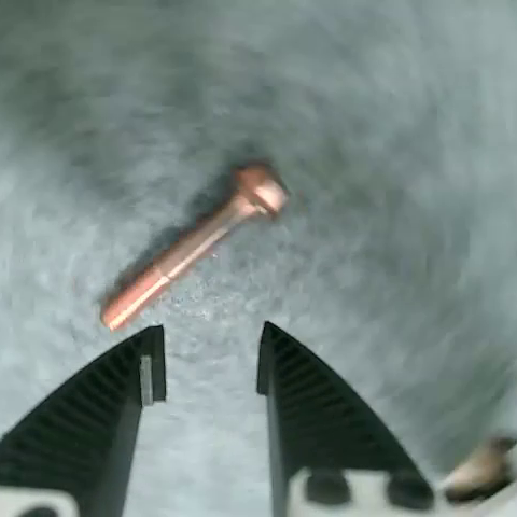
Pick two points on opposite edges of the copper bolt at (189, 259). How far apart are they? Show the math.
Actual size ≈ 7.1 cm
Opposite edges: (126, 323), (274, 174)
Apparent size = sqrt((274 - 126)^2 + (323 - 174)^2) = 210 px
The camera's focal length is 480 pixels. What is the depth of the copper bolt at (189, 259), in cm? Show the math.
Distance from the camera = focal length * actual size / apparent size = 480 * 7.1 / 210 = 16.2 cm
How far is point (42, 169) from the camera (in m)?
0.145
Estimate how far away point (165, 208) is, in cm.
15.4
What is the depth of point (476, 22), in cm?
13.6
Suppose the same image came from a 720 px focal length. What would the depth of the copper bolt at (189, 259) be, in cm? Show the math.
Distance from the camera = focal length * actual size / apparent size = 720 * 7.1 / 210 = 24.3 cm
